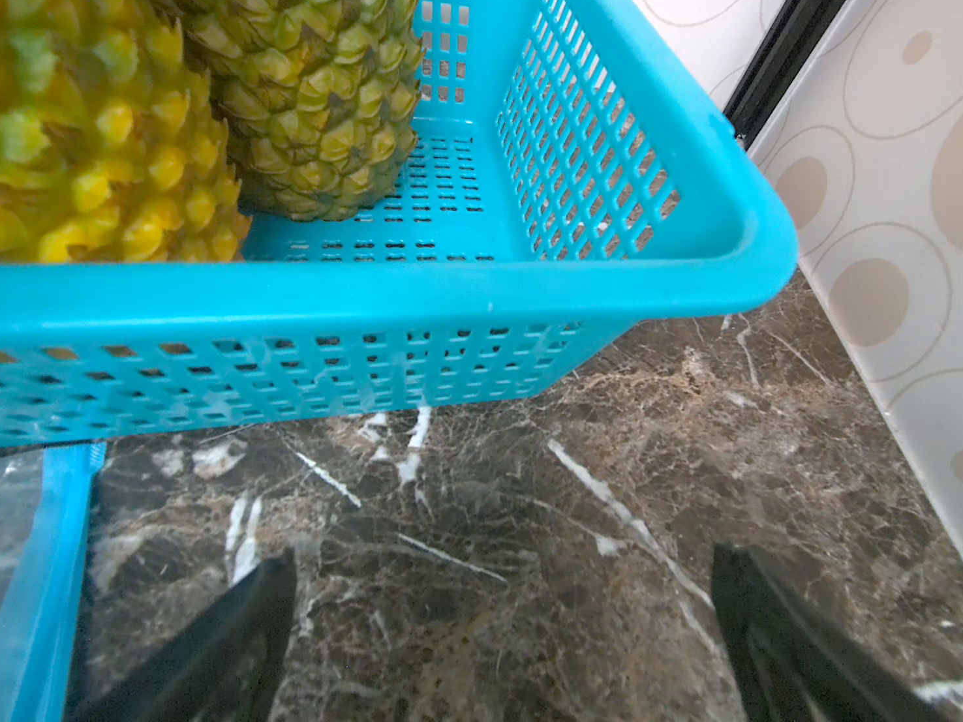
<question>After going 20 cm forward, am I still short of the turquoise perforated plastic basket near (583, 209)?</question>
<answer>No</answer>
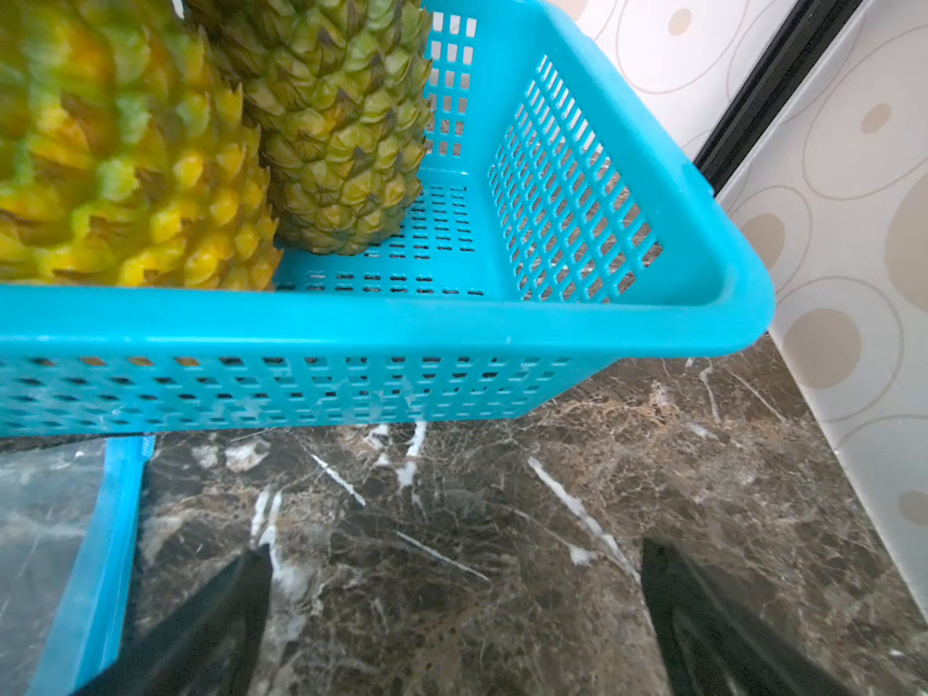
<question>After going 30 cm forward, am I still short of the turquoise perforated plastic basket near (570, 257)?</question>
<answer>No</answer>
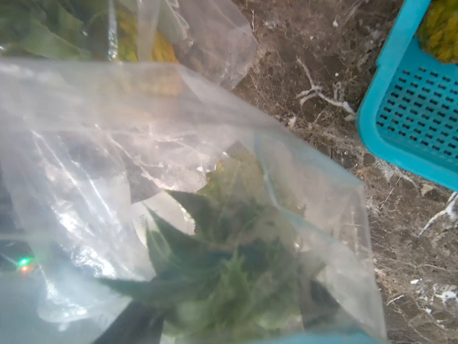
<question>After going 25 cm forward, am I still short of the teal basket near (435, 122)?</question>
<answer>No</answer>
